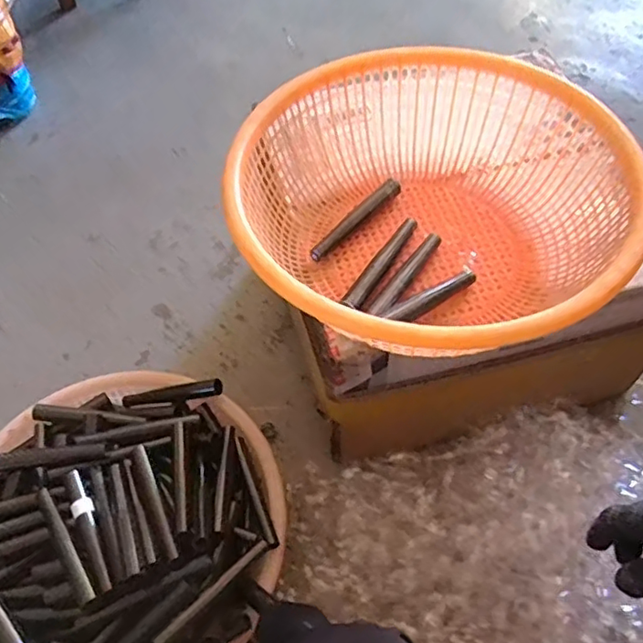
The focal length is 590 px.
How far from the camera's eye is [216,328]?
1.00 metres

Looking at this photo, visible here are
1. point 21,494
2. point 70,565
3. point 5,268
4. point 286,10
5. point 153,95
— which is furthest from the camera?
point 286,10

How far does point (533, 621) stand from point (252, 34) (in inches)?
52.52

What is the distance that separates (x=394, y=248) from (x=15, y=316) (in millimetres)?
712

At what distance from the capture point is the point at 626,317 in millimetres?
689

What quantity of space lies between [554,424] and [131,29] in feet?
4.28

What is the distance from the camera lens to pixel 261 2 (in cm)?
148.1

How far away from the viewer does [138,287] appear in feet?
3.44

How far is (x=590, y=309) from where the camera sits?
0.49 metres

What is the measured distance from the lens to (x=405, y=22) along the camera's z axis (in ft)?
4.96

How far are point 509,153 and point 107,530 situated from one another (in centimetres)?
64.3

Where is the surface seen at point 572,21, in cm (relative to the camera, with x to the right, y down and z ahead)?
(58.3, -69.7, 139.5)

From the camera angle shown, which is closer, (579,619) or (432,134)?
(579,619)

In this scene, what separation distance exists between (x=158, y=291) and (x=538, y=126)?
66.2 centimetres

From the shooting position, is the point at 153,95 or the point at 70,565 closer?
the point at 70,565

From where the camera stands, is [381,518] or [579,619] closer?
[579,619]

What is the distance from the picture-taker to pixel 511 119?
28.01 inches

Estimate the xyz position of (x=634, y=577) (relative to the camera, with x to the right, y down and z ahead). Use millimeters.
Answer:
(230, 188, 436)

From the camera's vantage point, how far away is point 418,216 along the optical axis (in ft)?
2.34

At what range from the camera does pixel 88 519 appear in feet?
2.14

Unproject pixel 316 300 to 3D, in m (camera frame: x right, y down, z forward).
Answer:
(-0.004, -0.018, 0.498)

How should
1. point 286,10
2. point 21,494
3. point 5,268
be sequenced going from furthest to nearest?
point 286,10 → point 5,268 → point 21,494

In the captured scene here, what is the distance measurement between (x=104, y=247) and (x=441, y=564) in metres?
0.80
